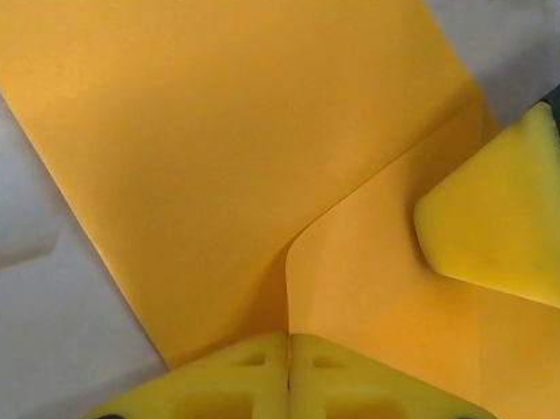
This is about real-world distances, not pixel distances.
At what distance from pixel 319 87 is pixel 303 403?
6.7cm

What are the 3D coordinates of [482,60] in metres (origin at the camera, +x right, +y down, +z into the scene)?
(0.053, -0.039, 0.135)

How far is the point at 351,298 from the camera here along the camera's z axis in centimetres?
10.7

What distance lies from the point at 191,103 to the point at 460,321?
73 mm

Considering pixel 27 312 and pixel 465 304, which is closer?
pixel 27 312

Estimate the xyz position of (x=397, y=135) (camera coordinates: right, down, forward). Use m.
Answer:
(0.027, -0.017, 0.120)

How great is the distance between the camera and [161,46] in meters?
0.100

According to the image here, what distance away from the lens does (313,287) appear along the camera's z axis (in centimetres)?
10.4

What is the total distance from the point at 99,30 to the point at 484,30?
0.099 meters

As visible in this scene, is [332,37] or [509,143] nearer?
[509,143]

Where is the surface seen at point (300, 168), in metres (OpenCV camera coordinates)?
(0.004, -0.008, 0.108)

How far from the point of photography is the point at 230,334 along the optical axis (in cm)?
9.7

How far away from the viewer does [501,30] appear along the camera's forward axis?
0.461 feet

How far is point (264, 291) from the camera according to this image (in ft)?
0.330

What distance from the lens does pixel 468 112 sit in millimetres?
129

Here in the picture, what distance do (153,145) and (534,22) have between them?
117mm

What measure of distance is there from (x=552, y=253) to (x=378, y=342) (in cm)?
3.9

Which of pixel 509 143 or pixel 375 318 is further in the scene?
pixel 375 318

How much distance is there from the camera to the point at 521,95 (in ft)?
0.457

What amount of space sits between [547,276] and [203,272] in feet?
0.189

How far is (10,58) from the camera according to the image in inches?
3.48
